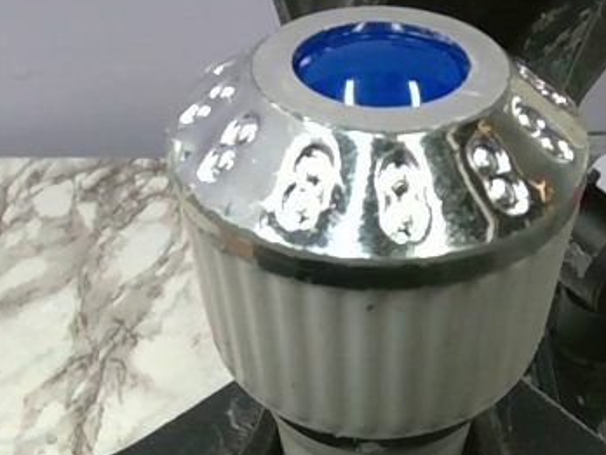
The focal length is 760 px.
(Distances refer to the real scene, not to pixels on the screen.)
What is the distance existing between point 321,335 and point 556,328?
0.530 m

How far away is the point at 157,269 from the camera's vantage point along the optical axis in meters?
0.689

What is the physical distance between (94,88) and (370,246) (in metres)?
0.818

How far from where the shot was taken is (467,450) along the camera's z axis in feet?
0.292

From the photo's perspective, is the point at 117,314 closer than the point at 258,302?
No

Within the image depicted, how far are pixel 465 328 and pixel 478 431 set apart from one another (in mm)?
32

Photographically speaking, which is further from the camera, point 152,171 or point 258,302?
point 152,171

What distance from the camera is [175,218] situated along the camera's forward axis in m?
0.743

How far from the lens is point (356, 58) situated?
6.7 centimetres

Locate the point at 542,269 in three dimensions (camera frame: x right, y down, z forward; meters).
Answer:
(0.021, 0.004, 0.062)

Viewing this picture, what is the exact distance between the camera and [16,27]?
0.792 metres

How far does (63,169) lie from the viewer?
2.681ft

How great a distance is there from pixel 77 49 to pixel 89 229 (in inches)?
7.60

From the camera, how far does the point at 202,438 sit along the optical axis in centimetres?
8.9

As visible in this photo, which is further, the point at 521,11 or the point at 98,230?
the point at 98,230

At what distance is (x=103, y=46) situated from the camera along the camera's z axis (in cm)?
79.9

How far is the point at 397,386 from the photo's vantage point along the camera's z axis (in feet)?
0.212

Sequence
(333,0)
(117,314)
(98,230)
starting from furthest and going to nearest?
(98,230), (117,314), (333,0)

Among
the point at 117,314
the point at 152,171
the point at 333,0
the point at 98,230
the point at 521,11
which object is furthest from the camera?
the point at 152,171

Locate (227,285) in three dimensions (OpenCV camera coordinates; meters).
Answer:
(-0.006, 0.005, 0.064)

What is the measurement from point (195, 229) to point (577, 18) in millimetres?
152

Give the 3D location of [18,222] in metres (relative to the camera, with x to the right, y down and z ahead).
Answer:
(-0.262, -0.005, 0.758)

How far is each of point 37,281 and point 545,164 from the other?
0.680 meters
